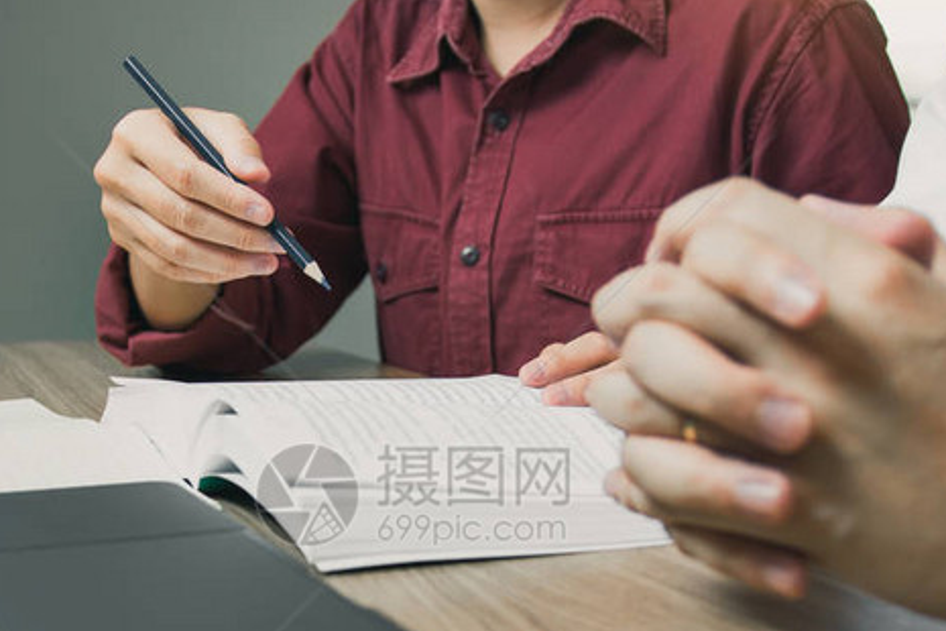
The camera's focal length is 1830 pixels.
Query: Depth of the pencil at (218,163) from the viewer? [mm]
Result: 999 millimetres
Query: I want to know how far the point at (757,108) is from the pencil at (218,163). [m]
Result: 0.384 metres
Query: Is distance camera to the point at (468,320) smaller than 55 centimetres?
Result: nope
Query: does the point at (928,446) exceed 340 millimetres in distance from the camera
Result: yep
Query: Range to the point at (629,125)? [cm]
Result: 120.1 centimetres
